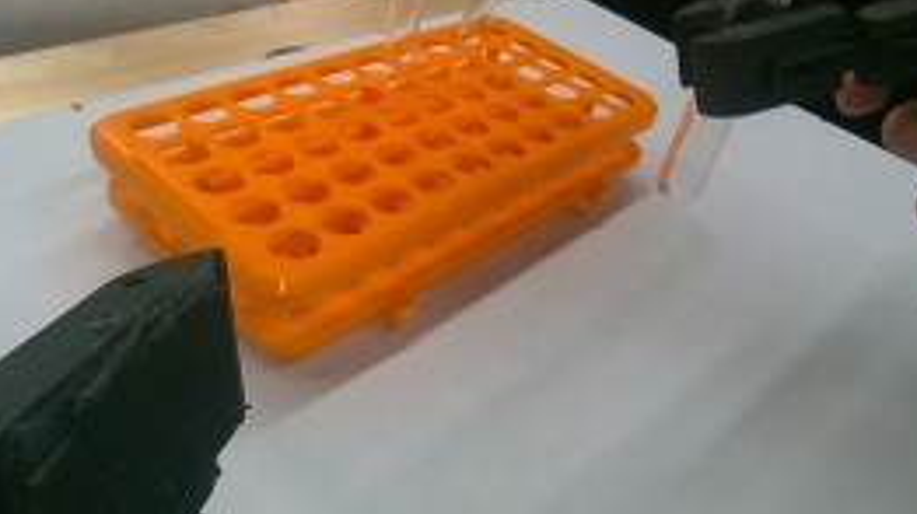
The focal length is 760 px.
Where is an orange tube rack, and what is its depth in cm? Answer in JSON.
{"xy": [355, 180], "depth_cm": 30.8}
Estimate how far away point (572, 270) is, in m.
0.358
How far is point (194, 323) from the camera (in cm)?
7.8
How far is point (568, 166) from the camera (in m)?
0.356
